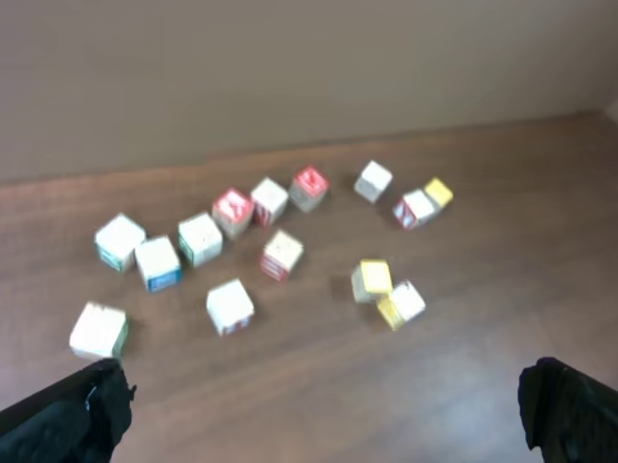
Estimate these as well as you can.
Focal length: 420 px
Is the width of the bird cube at pixel <119, 237> small enough for fingers that open to 70 millimeters?
yes
Ignoring horizontal offset, is the base cube at pixel <102, 327> down or up from the bird cube at pixel <119, 237> in the frame?
down
right or left: to end up in the horizontal centre of the frame, which way does the bird cube at pixel <119, 237> move?
right
